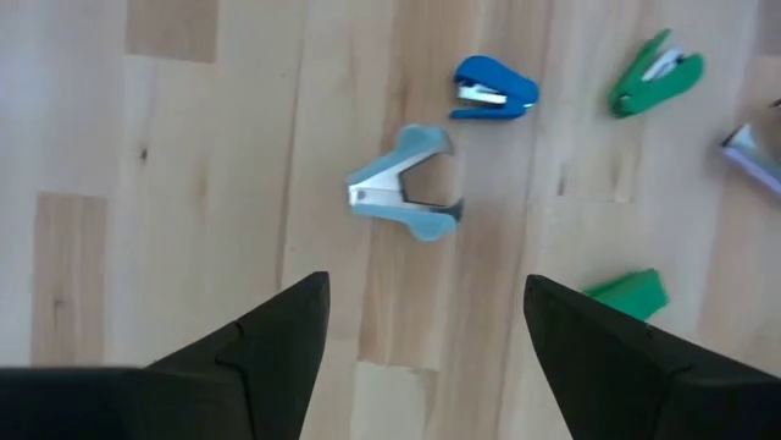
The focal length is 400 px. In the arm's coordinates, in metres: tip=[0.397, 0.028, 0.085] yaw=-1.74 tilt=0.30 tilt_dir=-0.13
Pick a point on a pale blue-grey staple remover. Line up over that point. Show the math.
Pale blue-grey staple remover: at (383, 186)
Going straight down, the gripper lands at: (414, 248)
Error right in the picture ≈ -0.016 m
Error up in the picture ≈ 0.032 m
Picture right, in the arm's axes = (cos(yaw), sin(yaw)) = (cos(-1.74), sin(-1.74)) = (-0.168, -0.986)
Picture up, in the arm's axes = (-sin(yaw), cos(yaw)) = (0.986, -0.168)
Move = error right * picture right + error up * picture up = -0.016 * (-0.168, -0.986) + 0.032 * (0.986, -0.168) = (0.034, 0.010) m
Target = tip + move = (0.397, 0.028) + (0.034, 0.010) = (0.431, 0.038) m
Length of the move = sqrt(0.034^2 + 0.010^2) = 0.035 m
Already lined up (within 0.02 m)? 0.035 >= 0.02, so no
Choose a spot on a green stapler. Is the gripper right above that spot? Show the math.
Green stapler: at (658, 71)
Going straight down, the gripper lands at: (414, 248)
Error right in the picture ≈ 0.111 m
Error up in the picture ≈ 0.085 m
Picture right, in the arm's axes = (cos(yaw), sin(yaw)) = (cos(-1.74), sin(-1.74)) = (-0.168, -0.986)
Picture up, in the arm's axes = (-sin(yaw), cos(yaw)) = (0.986, -0.168)
Move = error right * picture right + error up * picture up = 0.111 * (-0.168, -0.986) + 0.085 * (0.986, -0.168) = (0.065, -0.124) m
Target = tip + move = (0.397, 0.028) + (0.065, -0.124) = (0.462, -0.096) m
Length of the move = sqrt(0.065^2 + (-0.124)^2) = 0.140 m
Lined up (within 0.02 m)? 0.140 >= 0.02, so no
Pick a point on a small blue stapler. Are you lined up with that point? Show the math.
Small blue stapler: at (493, 88)
Going straight down, the gripper lands at: (414, 248)
Error right in the picture ≈ 0.036 m
Error up in the picture ≈ 0.077 m
Picture right, in the arm's axes = (cos(yaw), sin(yaw)) = (cos(-1.74), sin(-1.74)) = (-0.168, -0.986)
Picture up, in the arm's axes = (-sin(yaw), cos(yaw)) = (0.986, -0.168)
Move = error right * picture right + error up * picture up = 0.036 * (-0.168, -0.986) + 0.077 * (0.986, -0.168) = (0.070, -0.048) m
Target = tip + move = (0.397, 0.028) + (0.070, -0.048) = (0.467, -0.020) m
Length of the move = sqrt(0.070^2 + (-0.048)^2) = 0.085 m
Lined up (within 0.02 m)? 0.085 >= 0.02, so no
